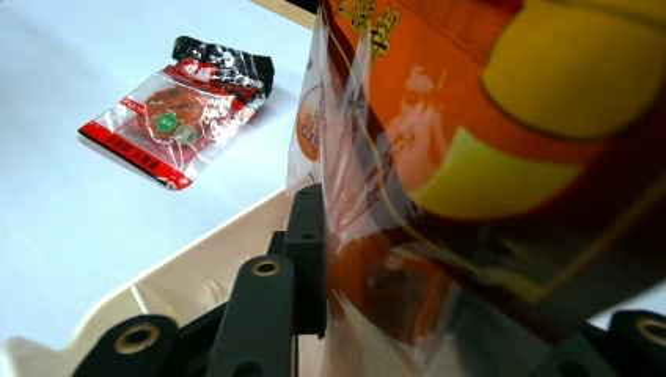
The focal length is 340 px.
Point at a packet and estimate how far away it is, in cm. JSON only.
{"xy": [167, 129], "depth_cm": 27.5}
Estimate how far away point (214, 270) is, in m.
0.19
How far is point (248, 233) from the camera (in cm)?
19.8
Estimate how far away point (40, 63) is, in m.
0.35
